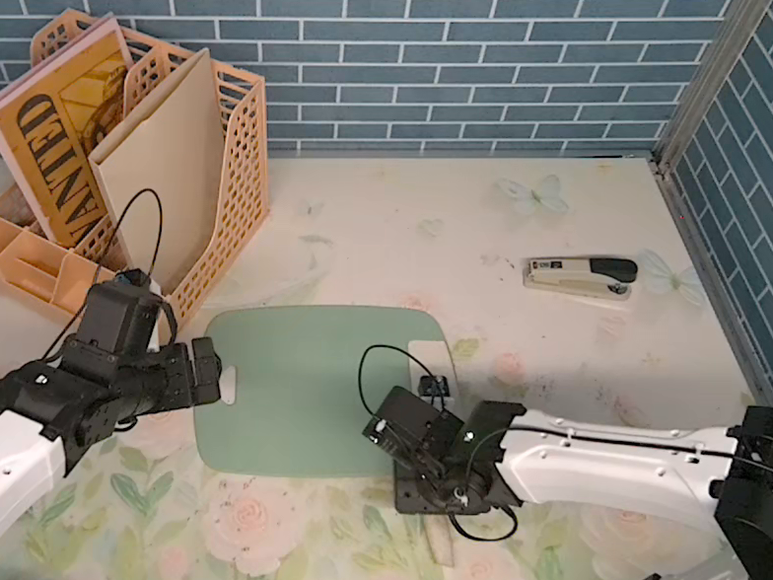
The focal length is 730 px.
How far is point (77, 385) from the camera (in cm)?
57.8
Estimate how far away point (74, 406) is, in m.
0.557
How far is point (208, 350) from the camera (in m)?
0.748
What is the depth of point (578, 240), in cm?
113.4
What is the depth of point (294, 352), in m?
0.997
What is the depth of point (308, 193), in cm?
119.3
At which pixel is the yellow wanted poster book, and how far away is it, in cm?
(46, 121), 92.4 cm
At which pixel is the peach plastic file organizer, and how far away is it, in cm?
(69, 26), 104.8 cm
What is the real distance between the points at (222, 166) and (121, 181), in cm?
16.6
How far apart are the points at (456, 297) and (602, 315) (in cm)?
20.8
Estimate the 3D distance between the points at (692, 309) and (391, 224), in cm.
45.3
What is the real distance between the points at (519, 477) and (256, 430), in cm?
40.0
